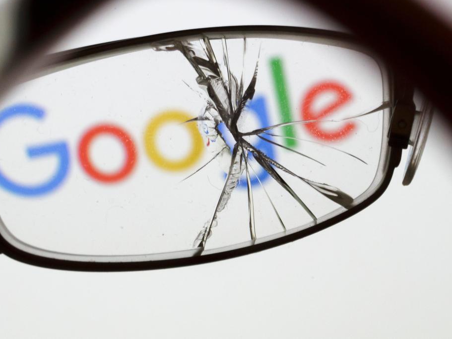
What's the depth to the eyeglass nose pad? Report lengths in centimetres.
The eyeglass nose pad sits about 6.6 centimetres away.
